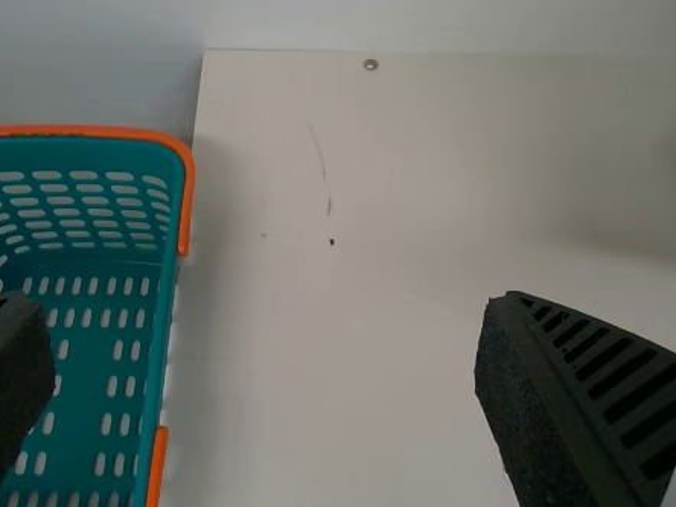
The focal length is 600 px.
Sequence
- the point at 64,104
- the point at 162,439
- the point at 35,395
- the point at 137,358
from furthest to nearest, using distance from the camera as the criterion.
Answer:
the point at 64,104 → the point at 137,358 → the point at 162,439 → the point at 35,395

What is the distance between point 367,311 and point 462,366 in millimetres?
83

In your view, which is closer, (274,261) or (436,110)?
(274,261)

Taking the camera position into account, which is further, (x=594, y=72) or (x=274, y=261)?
(x=594, y=72)

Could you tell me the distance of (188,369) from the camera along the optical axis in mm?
444

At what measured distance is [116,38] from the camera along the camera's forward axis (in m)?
0.58

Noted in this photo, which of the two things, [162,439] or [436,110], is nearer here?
[162,439]

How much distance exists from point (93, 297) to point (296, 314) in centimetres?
26.6

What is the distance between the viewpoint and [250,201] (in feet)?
1.69

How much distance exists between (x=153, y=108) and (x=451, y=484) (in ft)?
1.66

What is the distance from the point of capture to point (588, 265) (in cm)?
50.7

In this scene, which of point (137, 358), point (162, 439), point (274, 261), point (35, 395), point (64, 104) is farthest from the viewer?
point (64, 104)

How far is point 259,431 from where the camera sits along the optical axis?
1.398 ft

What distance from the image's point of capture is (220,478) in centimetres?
40.9

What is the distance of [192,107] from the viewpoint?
26.35 inches

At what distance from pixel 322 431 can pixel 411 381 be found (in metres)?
0.08

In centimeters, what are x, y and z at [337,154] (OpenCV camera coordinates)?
(-0.1, -9.0, 54.5)

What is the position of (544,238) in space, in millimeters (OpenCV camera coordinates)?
(176, -13, 517)

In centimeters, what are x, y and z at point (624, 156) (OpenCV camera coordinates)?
(26.6, -9.1, 56.4)

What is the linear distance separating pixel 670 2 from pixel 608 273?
0.908 ft

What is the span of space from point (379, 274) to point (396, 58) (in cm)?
24.4

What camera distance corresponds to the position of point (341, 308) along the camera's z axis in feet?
1.56

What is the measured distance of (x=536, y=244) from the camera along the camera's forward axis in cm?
51.4
